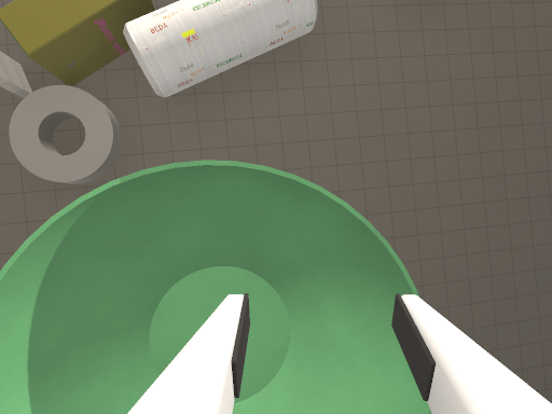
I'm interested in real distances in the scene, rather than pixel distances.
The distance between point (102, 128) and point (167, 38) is 3.2 in.
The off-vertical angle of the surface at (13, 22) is 90 deg.
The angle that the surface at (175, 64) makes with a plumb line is 47 deg.
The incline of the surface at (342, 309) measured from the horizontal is 44 deg.
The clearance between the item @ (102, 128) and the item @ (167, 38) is 1.5 in.
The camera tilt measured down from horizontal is 83 deg.
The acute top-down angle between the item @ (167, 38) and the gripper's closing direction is 27 deg.
